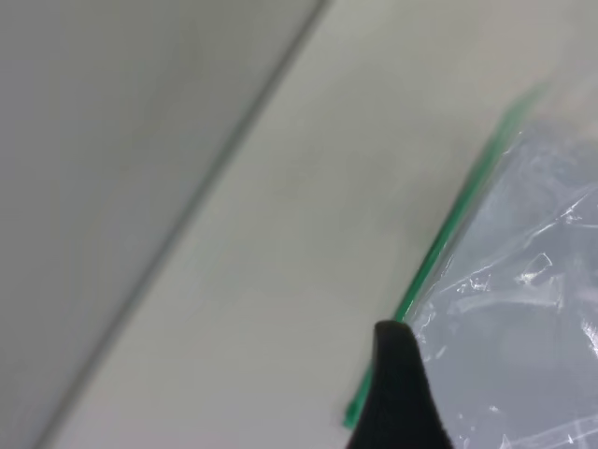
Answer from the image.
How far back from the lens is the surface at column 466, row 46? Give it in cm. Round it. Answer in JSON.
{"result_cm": 57}
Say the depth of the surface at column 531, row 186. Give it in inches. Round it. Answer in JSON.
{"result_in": 20}
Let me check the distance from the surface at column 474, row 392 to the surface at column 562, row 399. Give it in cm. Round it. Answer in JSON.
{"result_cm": 7}
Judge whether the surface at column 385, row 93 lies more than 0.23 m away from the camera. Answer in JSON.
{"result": true}
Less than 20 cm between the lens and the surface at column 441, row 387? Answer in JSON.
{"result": false}
